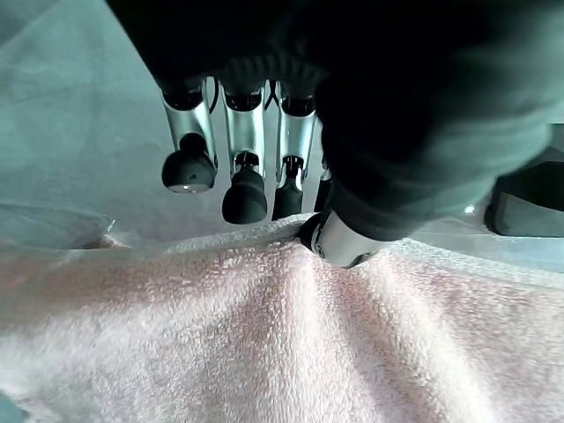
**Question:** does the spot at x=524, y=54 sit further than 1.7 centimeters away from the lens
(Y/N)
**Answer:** Y

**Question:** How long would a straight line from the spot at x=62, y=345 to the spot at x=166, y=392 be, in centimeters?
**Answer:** They're about 6.4 centimeters apart.

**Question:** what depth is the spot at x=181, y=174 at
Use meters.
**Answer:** That's 0.123 meters.

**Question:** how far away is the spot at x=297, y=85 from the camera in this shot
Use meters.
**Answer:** About 0.093 meters from the camera.

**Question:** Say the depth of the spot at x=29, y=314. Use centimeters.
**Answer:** It's 15.1 centimeters away.

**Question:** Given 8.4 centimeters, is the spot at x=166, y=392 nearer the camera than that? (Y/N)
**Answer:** N

